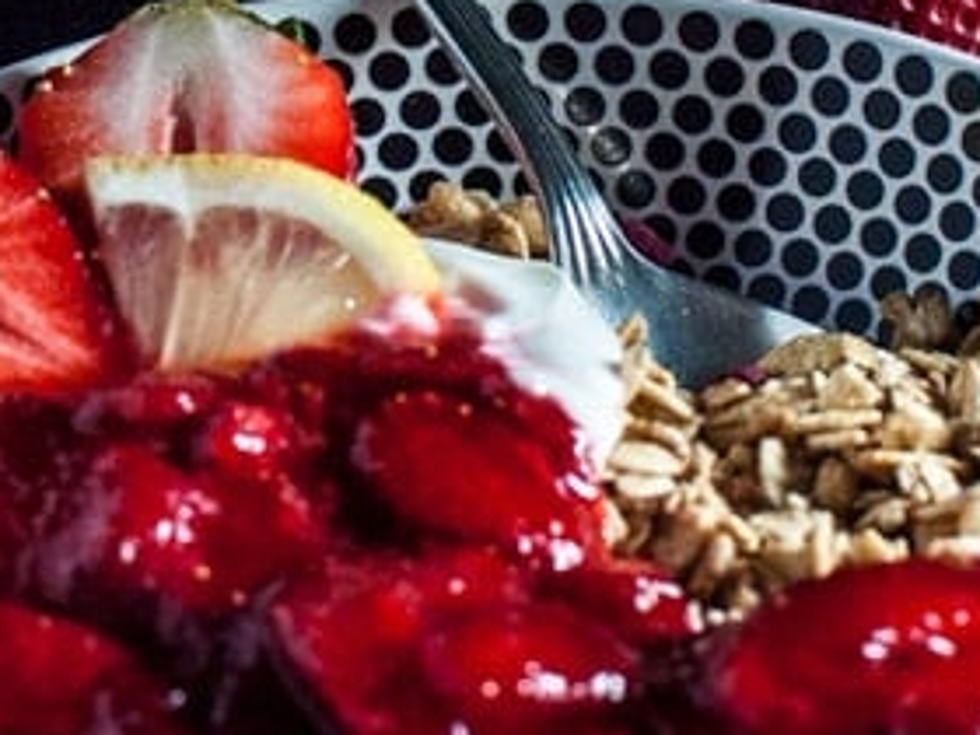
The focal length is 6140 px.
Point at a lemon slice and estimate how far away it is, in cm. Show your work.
Pixel: (243, 253)
Endpoints: (96, 239), (439, 271)
Apparent span = √((439 - 96)² + (271 - 239)²) = 344 px
Actual span ≈ 2.9 cm
Depth = focal length · actual span / apparent span = 6140 · 2.9 / 344 = 51.8 cm
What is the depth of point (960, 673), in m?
0.47
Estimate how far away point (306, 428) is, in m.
0.50
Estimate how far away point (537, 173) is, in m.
0.56
